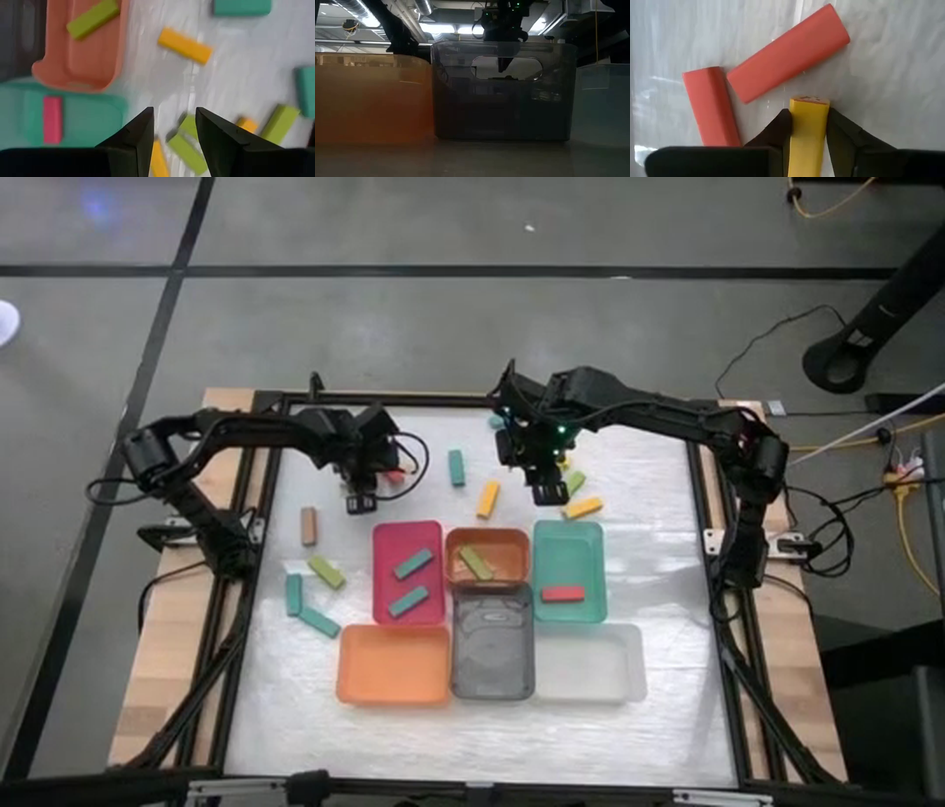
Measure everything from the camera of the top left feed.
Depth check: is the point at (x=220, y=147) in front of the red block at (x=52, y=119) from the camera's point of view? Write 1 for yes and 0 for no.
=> 1
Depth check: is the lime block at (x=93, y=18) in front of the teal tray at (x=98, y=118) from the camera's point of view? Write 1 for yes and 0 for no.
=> 1
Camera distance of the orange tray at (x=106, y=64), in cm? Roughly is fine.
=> 25
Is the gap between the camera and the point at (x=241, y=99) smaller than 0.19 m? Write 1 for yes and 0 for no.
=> 0
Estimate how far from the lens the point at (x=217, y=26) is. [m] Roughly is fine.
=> 0.24
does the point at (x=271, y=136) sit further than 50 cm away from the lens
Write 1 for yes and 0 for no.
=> 0
